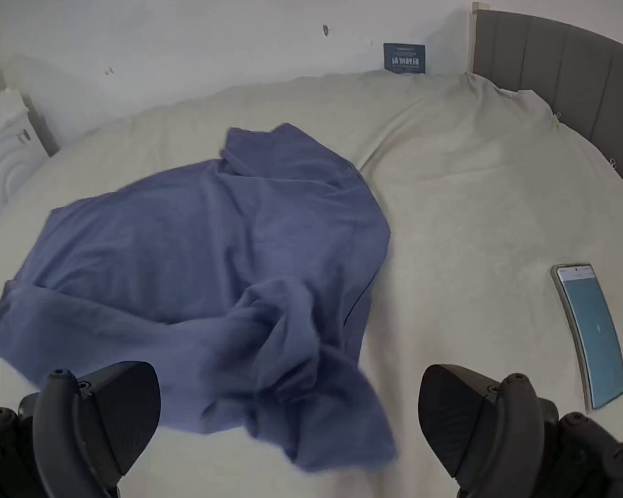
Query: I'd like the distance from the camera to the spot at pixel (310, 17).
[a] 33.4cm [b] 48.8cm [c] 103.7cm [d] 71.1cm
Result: d
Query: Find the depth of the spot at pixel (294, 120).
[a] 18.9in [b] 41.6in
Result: a
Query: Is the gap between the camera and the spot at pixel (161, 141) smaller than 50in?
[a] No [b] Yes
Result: b
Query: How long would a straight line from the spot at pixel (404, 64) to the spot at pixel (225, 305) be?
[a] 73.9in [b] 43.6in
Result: b
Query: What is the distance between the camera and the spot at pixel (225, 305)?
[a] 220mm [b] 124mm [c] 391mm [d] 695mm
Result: a
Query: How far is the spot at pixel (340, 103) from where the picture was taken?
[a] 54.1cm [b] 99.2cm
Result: a
